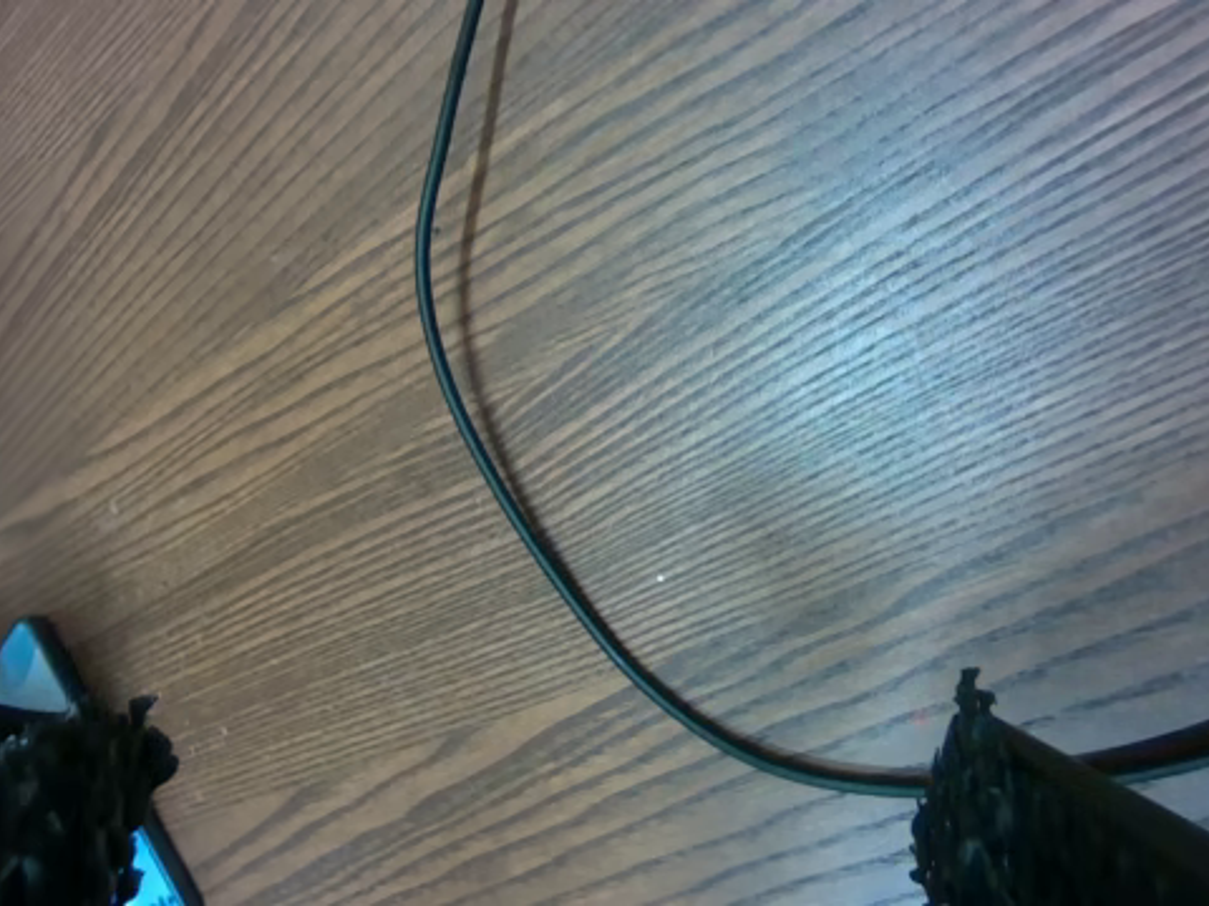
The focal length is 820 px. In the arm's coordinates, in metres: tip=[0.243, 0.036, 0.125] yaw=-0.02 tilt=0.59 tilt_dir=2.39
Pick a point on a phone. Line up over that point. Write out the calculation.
Phone: at (34, 680)
Spot straight below the gripper: (779, 558)
Error right in the image ~ -0.322 m
Error up in the image ~ -0.081 m
Image right, in the arm's axes = (cos(yaw), sin(yaw)) = (cos(-0.02), sin(-0.02)) = (1.000, -0.020)
Image up, in the arm's axes = (-sin(yaw), cos(yaw)) = (0.020, 1.000)
Move = error right * image right + error up * image up = -0.322 * (1.000, -0.020) + (-0.081) * (0.020, 1.000) = (-0.324, -0.075) m
Target = tip + move = (0.243, 0.036) + (-0.324, -0.075) = (-0.081, -0.039) m
Length of the move = sqrt((-0.324)**2 + (-0.075)**2) = 0.333 m
Lined up before moving (within 0.02 m)? 0.333 >= 0.02, so no
